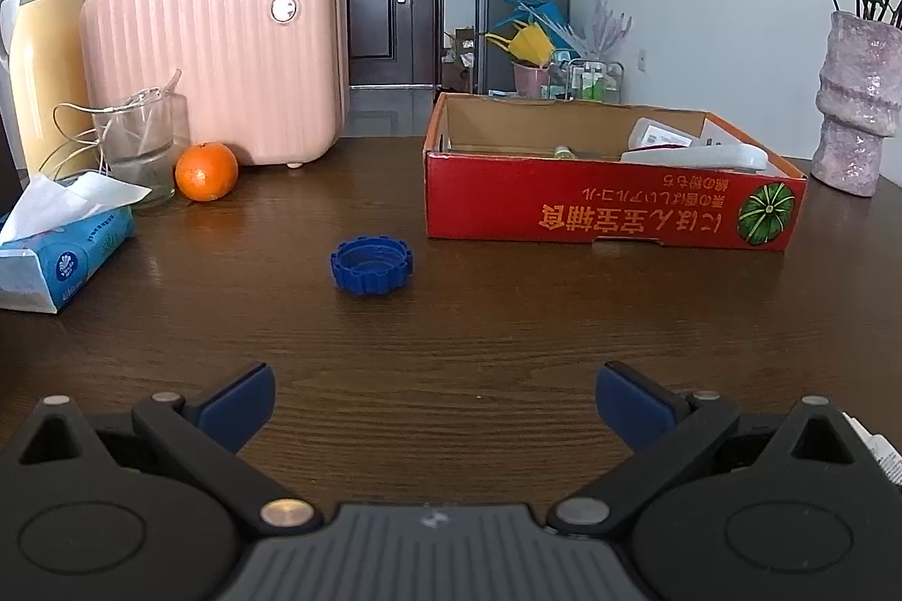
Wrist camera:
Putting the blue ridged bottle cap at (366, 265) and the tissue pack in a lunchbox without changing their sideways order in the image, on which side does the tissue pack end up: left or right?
left
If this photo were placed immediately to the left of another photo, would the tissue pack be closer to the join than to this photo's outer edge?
no
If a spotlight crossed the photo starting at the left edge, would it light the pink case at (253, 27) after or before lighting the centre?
before
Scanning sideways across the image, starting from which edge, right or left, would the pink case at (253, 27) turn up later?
right
